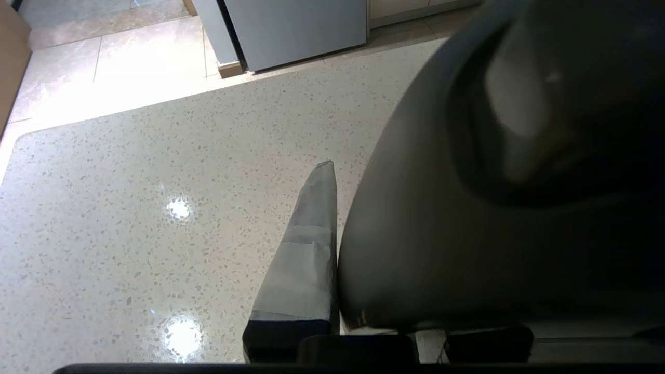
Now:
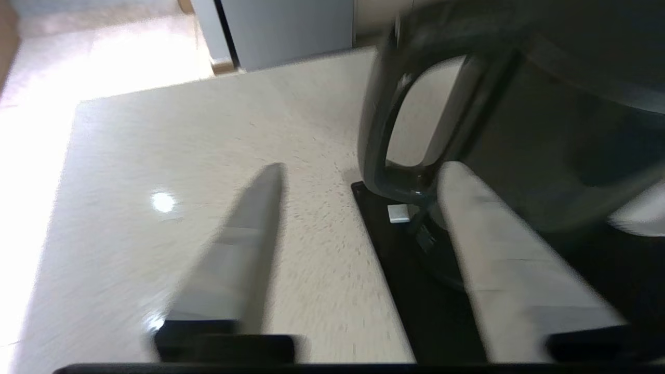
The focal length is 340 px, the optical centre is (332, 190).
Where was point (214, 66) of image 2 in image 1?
[221, 68]
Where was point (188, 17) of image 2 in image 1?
[194, 19]
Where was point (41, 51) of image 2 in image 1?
[51, 62]
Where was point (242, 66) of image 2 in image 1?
[250, 68]
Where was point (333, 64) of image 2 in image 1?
[337, 74]
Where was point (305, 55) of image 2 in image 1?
[315, 53]
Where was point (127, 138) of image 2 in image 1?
[86, 180]
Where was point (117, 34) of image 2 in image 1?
[124, 40]
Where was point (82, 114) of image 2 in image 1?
[35, 150]
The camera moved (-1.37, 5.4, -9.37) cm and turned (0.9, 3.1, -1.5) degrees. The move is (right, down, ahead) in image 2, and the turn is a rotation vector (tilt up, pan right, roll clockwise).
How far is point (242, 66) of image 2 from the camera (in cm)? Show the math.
In image 1: (250, 68)
Lens distortion: small
Corrected for the turn = (250, 68) rotated by (-0.9, -3.1, 1.5) degrees = (234, 70)
Shift in x = 234 - 242 = -8 px, too small to triangulate
Estimated depth ≈ 174.2 cm
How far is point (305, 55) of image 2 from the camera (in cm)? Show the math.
In image 1: (315, 53)
Lens distortion: small
Corrected for the turn = (315, 53) rotated by (-0.9, -3.1, 1.5) degrees = (300, 58)
Shift in x = 300 - 305 = -5 px, too small to triangulate
Estimated depth ≈ 174.8 cm
